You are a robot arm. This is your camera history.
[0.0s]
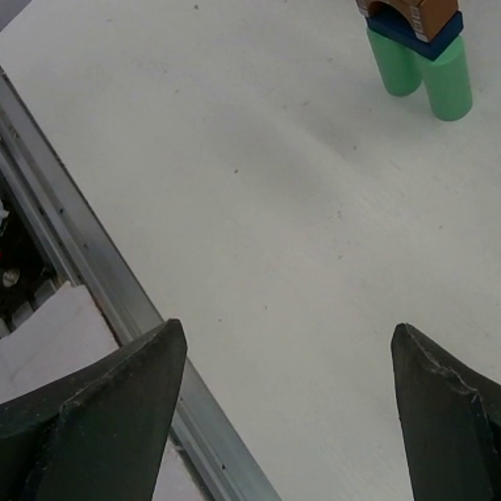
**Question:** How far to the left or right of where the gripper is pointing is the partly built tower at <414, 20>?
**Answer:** right 6.6cm

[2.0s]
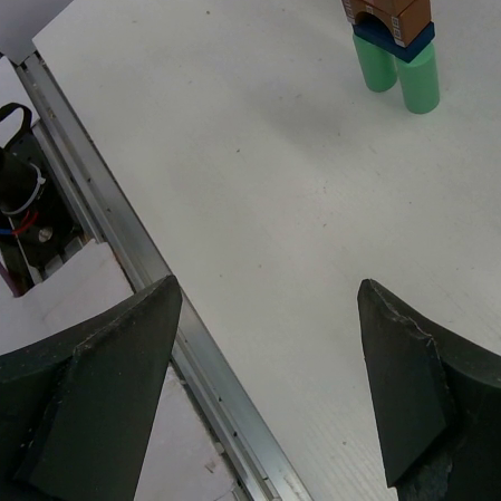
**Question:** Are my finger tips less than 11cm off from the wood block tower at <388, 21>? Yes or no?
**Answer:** no

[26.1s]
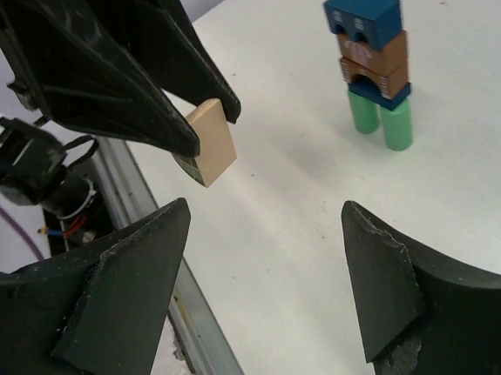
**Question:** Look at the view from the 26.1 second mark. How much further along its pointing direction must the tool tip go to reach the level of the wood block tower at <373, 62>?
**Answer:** 18.0cm

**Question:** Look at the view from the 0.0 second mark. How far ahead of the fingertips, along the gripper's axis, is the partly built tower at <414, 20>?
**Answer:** 22.4cm

